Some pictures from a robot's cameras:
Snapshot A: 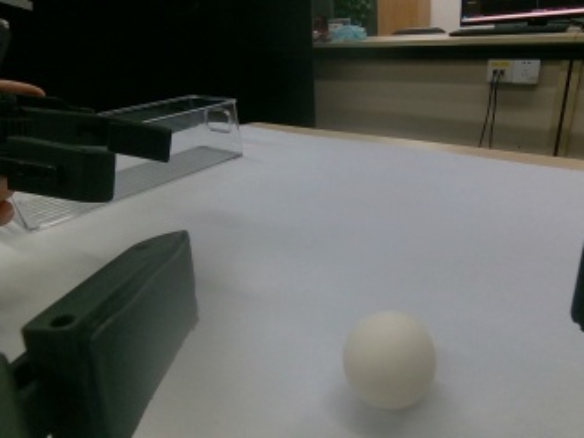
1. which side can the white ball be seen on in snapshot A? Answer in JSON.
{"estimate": "right"}
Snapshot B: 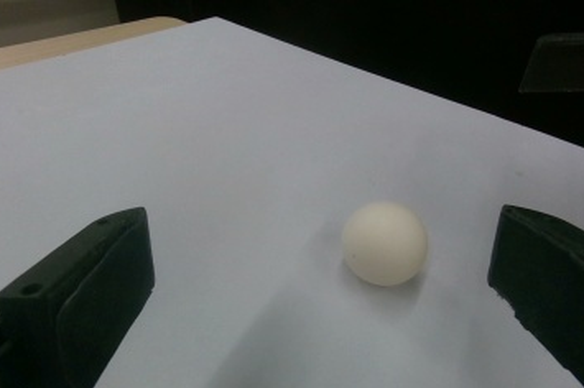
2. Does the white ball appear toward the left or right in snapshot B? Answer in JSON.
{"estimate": "right"}
